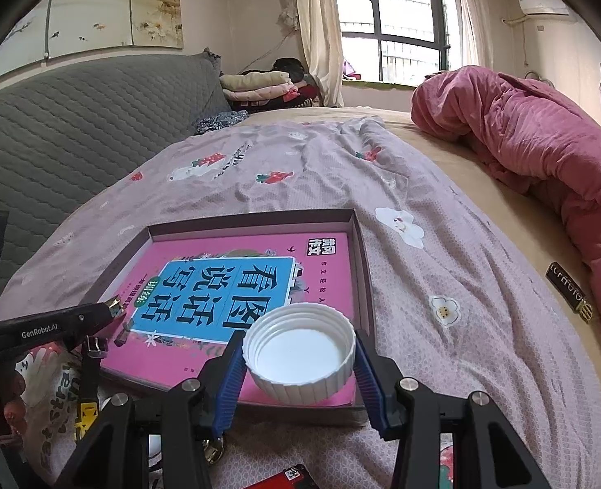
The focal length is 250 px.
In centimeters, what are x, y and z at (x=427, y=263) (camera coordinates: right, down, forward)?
(13.8, 1.8, 25.0)

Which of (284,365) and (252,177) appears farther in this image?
(252,177)

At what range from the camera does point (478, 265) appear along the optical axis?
0.756 ft

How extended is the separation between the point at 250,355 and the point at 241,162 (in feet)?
1.82

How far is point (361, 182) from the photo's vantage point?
43.7 cm

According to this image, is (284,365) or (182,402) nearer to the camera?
(182,402)

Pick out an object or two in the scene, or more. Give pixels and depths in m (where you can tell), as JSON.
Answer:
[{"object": "printed sheet", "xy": [427, 238], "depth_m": 0.300}, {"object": "grey quilted headboard", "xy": [78, 140]}, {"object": "rolled pink duvet", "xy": [549, 161]}, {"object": "white ribbed screw cap", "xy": [300, 353], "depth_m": 0.106}, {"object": "box", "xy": [363, 263], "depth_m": 0.219}]

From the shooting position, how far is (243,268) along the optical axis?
26.8cm

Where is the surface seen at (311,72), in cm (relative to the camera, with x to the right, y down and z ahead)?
(11.0, -177.4, 214.9)

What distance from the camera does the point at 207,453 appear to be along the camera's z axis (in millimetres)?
115

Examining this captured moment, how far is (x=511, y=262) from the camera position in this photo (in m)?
0.24

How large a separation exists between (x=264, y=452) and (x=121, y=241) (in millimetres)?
403

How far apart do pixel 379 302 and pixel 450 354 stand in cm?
7.9

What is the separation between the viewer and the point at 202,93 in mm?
1299

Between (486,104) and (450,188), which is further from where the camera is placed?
(486,104)

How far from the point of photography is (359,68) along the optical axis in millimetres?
2712

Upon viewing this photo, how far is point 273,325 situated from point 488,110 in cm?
78.6

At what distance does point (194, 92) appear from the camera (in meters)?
1.22
